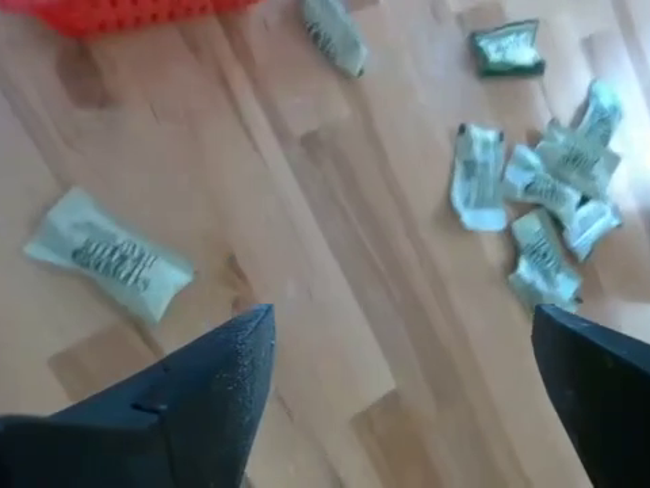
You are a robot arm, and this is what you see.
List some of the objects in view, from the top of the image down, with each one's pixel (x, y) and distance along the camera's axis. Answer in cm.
1. white candy packet: [329, 23], 22.4 cm
2. green candy packet: [509, 49], 26.9 cm
3. white candy packet: [603, 115], 30.0 cm
4. white candy packet: [585, 164], 29.0 cm
5. white candy packet: [526, 179], 27.4 cm
6. white candy packet: [477, 197], 26.1 cm
7. white candy packet: [593, 218], 29.6 cm
8. white candy packet: [76, 233], 18.6 cm
9. white candy packet: [543, 270], 27.6 cm

